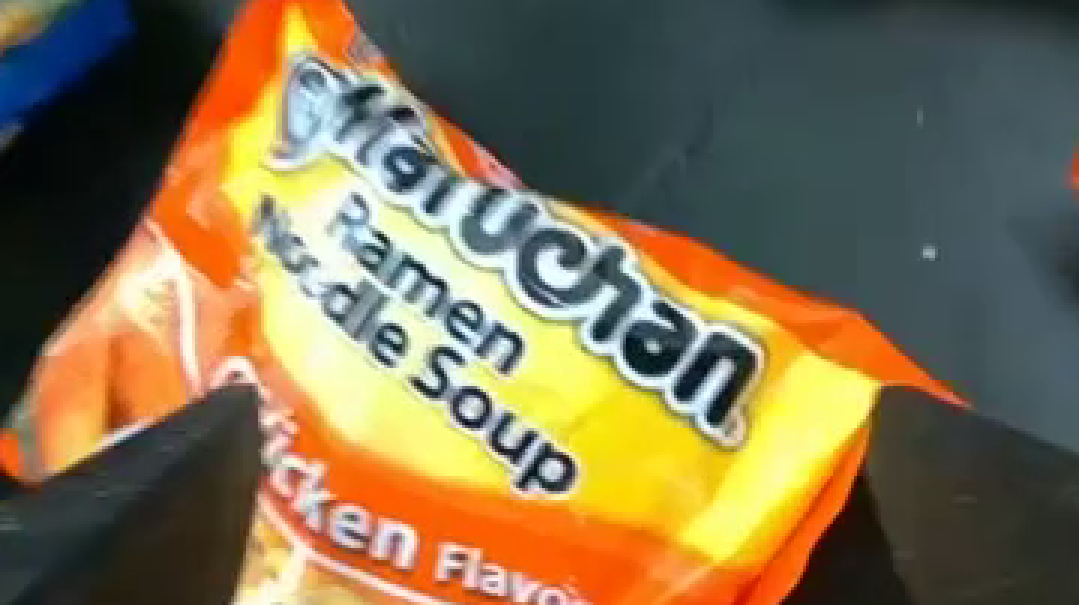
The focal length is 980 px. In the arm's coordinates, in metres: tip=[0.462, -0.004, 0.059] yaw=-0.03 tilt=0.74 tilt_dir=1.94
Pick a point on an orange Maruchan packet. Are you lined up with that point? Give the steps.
Orange Maruchan packet: at (564, 408)
Where the gripper would land, going straight down: (620, 453)
Offset right in the image ≈ -0.007 m
Offset up in the image ≈ 0.006 m
Image right, in the arm's axes = (cos(yaw), sin(yaw)) = (cos(-0.03), sin(-0.03)) = (1.000, -0.030)
Image up, in the arm's axes = (-sin(yaw), cos(yaw)) = (0.030, 1.000)
Move = offset right × image right + offset up × image up = -0.007 × (1.000, -0.030) + 0.006 × (0.030, 1.000) = (-0.007, 0.006) m
Goal = tip + move = (0.462, -0.004) + (-0.007, 0.006) = (0.455, 0.002) m
Distance to move = √((-0.007)² + 0.006²) = 0.009 m
Lined up (within 0.02 m)? 0.009 < 0.02, so yes
